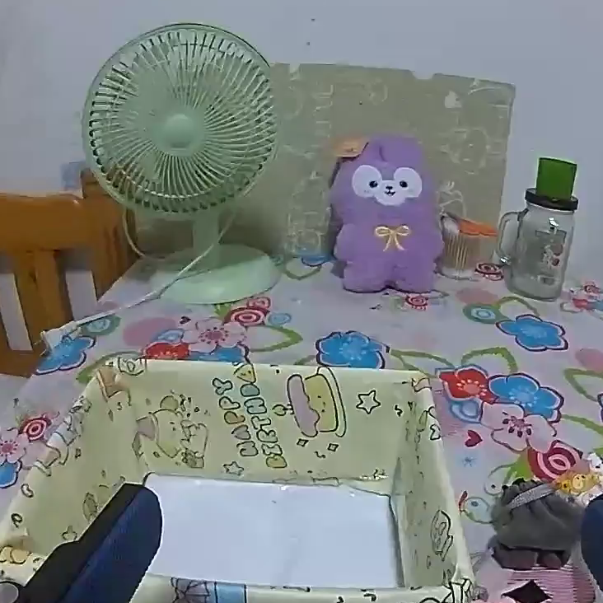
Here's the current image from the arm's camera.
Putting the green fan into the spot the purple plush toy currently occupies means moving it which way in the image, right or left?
right
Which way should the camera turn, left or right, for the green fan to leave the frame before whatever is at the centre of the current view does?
right
